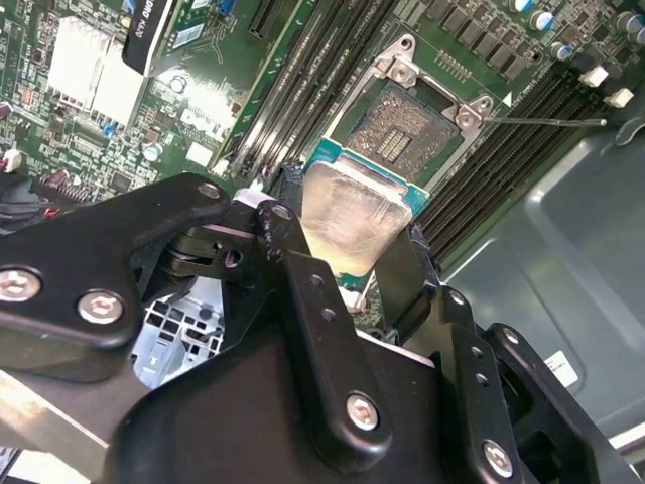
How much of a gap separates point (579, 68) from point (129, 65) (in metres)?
0.204

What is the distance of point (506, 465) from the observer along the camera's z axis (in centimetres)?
6.6

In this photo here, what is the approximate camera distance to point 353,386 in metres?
0.065

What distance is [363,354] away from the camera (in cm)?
7.4

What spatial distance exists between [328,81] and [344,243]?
4.19 inches

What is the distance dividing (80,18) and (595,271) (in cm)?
28.5

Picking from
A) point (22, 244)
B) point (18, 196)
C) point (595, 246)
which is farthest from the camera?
point (18, 196)

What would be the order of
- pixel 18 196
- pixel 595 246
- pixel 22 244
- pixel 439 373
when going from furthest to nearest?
pixel 18 196 → pixel 595 246 → pixel 439 373 → pixel 22 244

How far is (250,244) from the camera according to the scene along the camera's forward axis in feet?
0.351

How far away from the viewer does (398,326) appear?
0.418 ft

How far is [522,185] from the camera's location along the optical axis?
0.813 feet

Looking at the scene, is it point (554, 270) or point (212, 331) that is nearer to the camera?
point (554, 270)

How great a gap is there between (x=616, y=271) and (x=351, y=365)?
0.173 meters

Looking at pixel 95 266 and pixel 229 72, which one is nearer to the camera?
pixel 95 266

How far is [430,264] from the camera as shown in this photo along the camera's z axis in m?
0.137

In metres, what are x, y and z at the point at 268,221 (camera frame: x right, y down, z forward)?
(-0.014, -0.005, 0.106)

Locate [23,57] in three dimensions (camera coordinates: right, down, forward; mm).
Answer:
(-159, -98, 212)

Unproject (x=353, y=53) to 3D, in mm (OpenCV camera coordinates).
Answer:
(17, -97, 207)

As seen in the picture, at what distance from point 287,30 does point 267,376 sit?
159mm

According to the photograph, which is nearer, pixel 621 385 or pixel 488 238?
pixel 621 385

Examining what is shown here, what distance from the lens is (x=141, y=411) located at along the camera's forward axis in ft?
0.181

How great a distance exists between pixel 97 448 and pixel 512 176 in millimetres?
251

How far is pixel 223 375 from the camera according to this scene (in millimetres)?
64
